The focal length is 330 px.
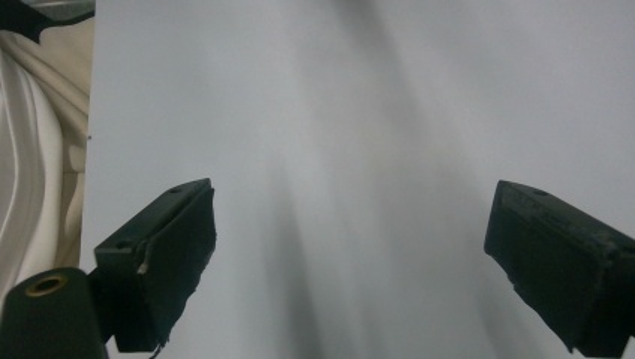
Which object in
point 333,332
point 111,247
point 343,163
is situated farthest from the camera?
point 343,163

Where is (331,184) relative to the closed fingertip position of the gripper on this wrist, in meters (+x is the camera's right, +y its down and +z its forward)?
(-0.001, -0.004, 0.060)

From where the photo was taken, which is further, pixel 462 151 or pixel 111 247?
pixel 462 151

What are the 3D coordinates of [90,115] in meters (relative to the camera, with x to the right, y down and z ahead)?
(-0.129, -0.036, 0.185)

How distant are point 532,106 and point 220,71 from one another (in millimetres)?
191

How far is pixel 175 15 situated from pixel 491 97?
0.211 meters

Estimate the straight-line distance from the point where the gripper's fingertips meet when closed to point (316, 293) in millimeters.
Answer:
61

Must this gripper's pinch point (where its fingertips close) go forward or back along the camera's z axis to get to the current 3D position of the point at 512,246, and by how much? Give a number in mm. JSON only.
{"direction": "back", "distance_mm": 30}

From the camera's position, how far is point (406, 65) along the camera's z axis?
206 mm

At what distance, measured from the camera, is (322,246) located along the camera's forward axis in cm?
15.9

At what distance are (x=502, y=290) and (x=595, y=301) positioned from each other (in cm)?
10.3

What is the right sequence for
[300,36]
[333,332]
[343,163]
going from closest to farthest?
[333,332], [343,163], [300,36]

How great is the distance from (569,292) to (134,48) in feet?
0.798

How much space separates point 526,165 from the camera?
0.180 meters

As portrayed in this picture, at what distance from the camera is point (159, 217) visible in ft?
0.230

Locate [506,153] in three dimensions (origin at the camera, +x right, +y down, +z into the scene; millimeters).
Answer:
(107, -15, 183)

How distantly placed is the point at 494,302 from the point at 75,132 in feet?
0.951

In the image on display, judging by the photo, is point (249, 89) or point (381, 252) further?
point (249, 89)

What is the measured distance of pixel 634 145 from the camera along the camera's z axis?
0.187 m

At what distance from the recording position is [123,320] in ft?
0.208

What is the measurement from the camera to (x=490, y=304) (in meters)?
0.151

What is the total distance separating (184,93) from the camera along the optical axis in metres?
0.193

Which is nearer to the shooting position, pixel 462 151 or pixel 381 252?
pixel 381 252

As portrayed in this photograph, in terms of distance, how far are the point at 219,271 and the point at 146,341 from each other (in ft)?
0.295

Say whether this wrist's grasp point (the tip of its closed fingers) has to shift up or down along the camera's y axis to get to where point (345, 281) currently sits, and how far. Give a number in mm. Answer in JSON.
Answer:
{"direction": "down", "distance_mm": 42}

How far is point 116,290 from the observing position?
0.202 ft

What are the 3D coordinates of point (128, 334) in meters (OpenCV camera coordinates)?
(-0.038, 0.031, 0.064)
